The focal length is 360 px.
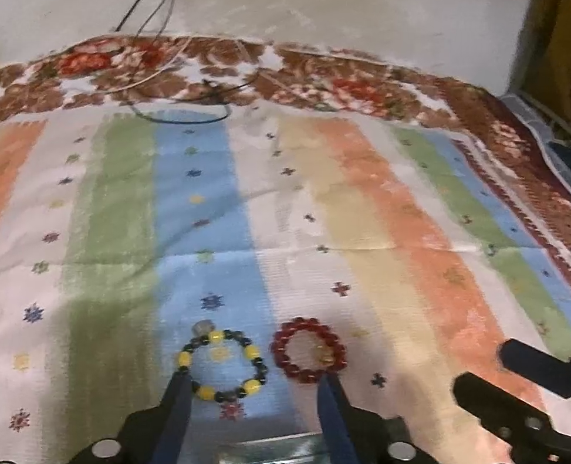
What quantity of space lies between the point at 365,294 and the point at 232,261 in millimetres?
155

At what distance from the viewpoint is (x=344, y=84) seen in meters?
0.877

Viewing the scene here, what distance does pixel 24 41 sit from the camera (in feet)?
2.221

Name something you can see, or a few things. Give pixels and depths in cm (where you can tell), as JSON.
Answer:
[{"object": "red bead bracelet", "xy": [284, 348]}, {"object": "striped cloth", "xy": [107, 236], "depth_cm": 38.7}, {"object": "yellow-and-black bracelet", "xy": [215, 339]}]

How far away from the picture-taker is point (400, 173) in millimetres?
654

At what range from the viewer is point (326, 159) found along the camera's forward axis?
2.025 feet

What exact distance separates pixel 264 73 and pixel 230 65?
0.085 m

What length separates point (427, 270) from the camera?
45.9cm

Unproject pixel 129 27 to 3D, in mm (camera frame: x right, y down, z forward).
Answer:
(-381, -555, 775)

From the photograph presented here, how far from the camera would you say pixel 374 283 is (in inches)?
16.34

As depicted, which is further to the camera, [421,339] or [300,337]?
[421,339]

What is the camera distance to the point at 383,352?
13.54 inches

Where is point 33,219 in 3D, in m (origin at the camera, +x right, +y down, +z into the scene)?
(-0.318, -0.030, 0.381)

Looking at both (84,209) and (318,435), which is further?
(84,209)

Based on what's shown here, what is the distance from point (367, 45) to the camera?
974 mm

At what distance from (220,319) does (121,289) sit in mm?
108

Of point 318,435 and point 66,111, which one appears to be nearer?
point 318,435

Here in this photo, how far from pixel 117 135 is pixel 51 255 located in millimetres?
284
